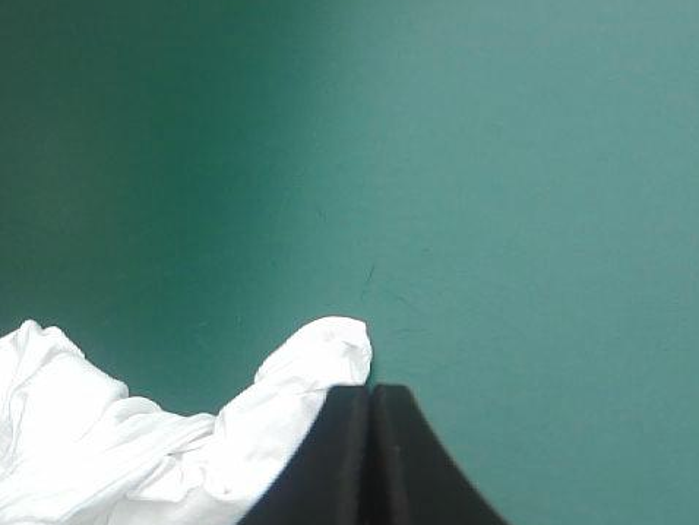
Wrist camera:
### What is the distance between the camera and the point at x=56, y=133, in m? Number only.
0.528

### What is the distance between the camera and the point at x=345, y=272, in m? Number only.
0.465

### What is the distance between the camera and the point at x=578, y=38, in m? Number only.
0.513

### What is the distance between the camera and the point at x=552, y=209, in m? Number only.
0.467

### What is the distance between the camera and the point at x=553, y=13, in m? Number only.
0.524

### What is the distance between the camera and the point at x=301, y=106, in m? Number only.
0.517

